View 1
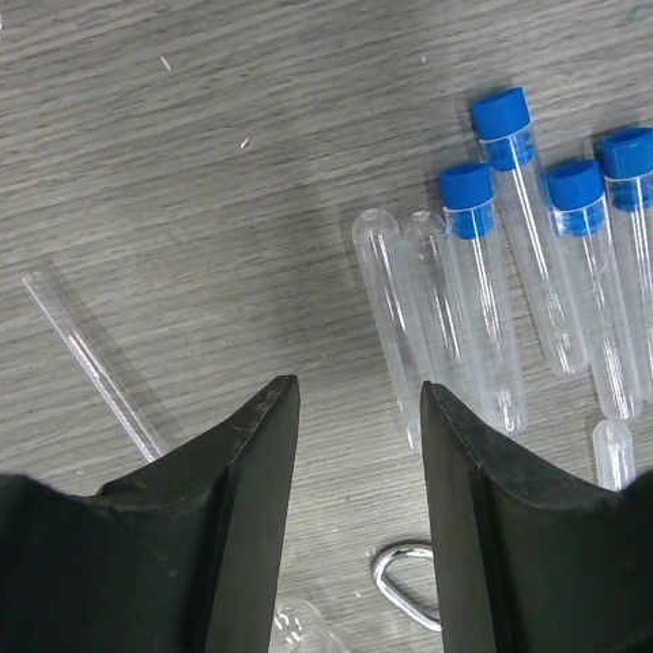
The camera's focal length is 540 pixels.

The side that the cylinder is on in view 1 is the right.
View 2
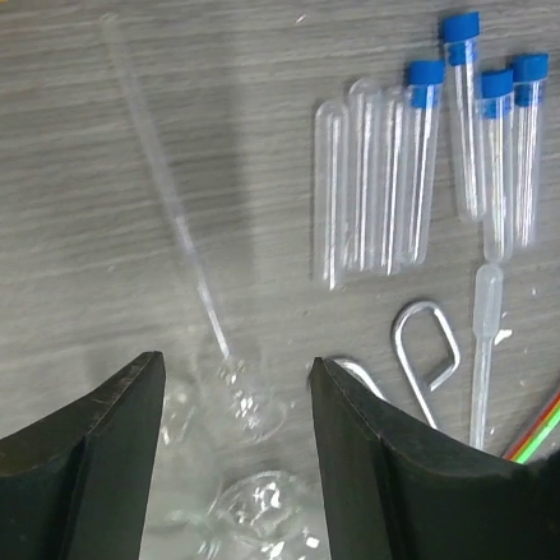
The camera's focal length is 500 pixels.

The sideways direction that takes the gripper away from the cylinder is left.
